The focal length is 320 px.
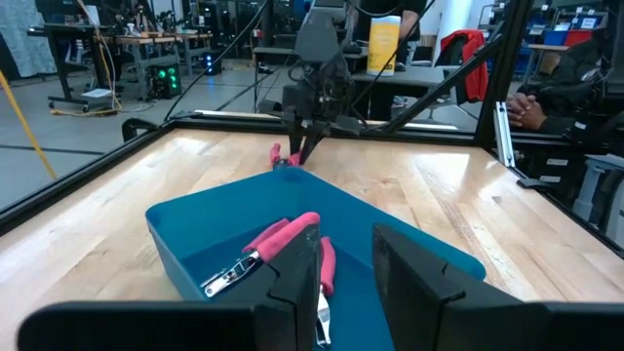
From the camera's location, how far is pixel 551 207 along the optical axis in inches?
18.82

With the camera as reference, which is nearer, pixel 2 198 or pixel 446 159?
pixel 446 159

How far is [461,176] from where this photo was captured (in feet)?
1.857

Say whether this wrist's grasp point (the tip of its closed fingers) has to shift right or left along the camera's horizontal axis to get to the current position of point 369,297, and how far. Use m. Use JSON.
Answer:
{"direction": "right", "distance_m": 0.041}

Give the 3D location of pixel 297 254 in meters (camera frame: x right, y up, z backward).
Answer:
(-0.004, -0.019, -0.080)

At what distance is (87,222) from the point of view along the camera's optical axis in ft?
1.269

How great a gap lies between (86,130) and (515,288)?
13.515ft

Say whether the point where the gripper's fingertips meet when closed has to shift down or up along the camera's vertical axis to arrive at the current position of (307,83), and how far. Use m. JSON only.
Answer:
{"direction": "up", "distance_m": 0.164}

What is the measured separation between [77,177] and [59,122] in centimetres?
407.3

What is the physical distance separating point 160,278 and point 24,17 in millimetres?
5724

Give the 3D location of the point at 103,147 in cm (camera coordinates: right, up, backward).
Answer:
(-199.1, 29.6, -295.9)

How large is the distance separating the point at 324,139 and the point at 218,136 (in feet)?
0.780

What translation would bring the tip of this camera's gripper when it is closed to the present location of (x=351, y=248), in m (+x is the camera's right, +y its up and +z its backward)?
(0.031, -0.058, -0.242)

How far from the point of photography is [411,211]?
45.0cm

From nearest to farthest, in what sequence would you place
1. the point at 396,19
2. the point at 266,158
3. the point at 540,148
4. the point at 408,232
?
the point at 408,232 → the point at 266,158 → the point at 540,148 → the point at 396,19

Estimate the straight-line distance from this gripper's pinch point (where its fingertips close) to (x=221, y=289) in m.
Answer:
0.223

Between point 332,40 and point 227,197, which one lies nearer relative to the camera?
point 227,197

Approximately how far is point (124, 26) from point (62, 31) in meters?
0.711

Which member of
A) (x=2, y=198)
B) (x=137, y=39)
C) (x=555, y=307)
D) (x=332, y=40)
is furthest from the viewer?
(x=137, y=39)

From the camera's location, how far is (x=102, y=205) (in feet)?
1.389

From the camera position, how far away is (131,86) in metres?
4.464

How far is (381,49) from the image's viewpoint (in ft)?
3.946

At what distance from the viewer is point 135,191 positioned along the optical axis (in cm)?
46.1

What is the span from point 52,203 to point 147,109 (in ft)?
13.668

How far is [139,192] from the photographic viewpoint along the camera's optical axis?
0.462 meters

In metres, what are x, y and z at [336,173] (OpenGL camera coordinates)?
(0.039, 0.011, -0.559)

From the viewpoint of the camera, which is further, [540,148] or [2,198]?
[2,198]
